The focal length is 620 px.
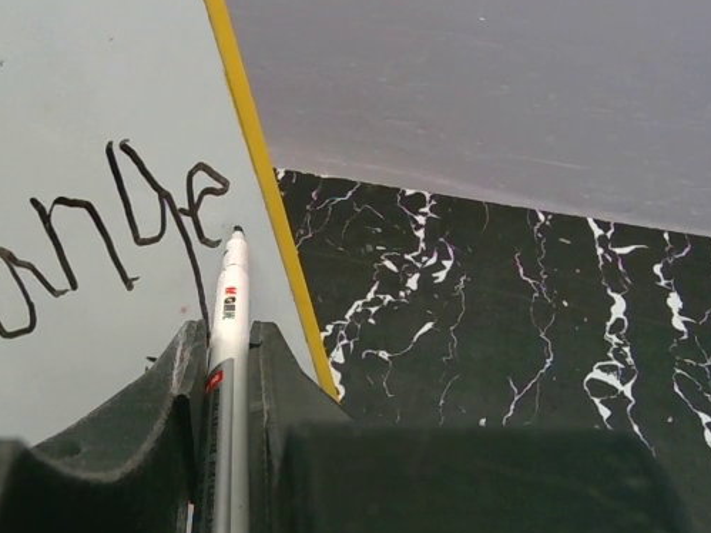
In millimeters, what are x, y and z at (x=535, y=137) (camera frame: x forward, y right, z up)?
(433, 117, 86)

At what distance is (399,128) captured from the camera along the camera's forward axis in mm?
452

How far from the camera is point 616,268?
42.3 centimetres

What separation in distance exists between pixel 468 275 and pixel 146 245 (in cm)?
26.3

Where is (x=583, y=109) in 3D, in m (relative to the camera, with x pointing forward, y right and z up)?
(0.412, 0.141, 0.099)

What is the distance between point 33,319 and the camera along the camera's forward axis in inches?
7.02

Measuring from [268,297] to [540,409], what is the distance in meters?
0.210

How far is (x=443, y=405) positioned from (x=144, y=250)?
216 millimetres

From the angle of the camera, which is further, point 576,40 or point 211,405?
point 576,40

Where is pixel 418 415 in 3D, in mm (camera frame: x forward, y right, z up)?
(350, 33, -82)

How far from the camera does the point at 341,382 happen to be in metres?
0.362

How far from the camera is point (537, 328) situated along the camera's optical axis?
39.0 centimetres

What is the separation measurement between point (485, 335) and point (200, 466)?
31.8 centimetres

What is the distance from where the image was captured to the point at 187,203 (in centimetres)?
19.5

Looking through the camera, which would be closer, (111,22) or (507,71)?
(111,22)

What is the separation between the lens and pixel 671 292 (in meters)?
0.412

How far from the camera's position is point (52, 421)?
196 mm

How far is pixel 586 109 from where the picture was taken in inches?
16.23

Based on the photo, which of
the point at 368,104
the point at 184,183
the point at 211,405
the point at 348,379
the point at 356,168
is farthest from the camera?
the point at 356,168

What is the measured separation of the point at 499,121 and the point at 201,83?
0.935ft

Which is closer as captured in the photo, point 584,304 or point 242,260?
point 242,260

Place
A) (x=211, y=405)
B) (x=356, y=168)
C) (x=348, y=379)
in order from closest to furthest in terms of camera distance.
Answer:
(x=211, y=405) < (x=348, y=379) < (x=356, y=168)

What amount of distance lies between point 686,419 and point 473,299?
0.127 m
